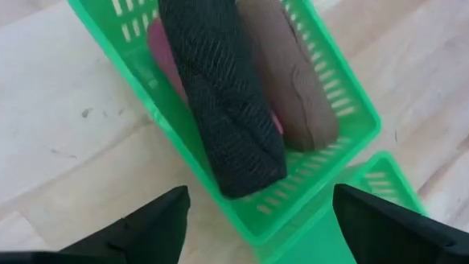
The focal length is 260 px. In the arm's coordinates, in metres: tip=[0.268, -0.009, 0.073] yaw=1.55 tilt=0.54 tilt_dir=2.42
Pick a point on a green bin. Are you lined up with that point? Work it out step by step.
Green bin: at (332, 96)
Going straight down, the gripper lands at: (243, 188)
Gap right in the image ≈ 0.074 m
Gap up in the image ≈ 0.057 m
Image right, in the arm's axes = (cos(yaw), sin(yaw)) = (cos(1.55), sin(1.55)) = (0.021, 1.000)
Image up, in the arm's axes = (-sin(yaw), cos(yaw)) = (-1.000, 0.021)
Move = gap right * image right + gap up * image up = 0.074 * (0.021, 1.000) + 0.057 * (-1.000, 0.021) = (-0.055, 0.075) m
New position = tip + move = (0.268, -0.009) + (-0.055, 0.075) = (0.213, 0.066) m
Distance to move = sqrt((-0.055)^2 + 0.075^2) = 0.093 m
Lined up (within 0.02 m)? 0.093 >= 0.02, so no
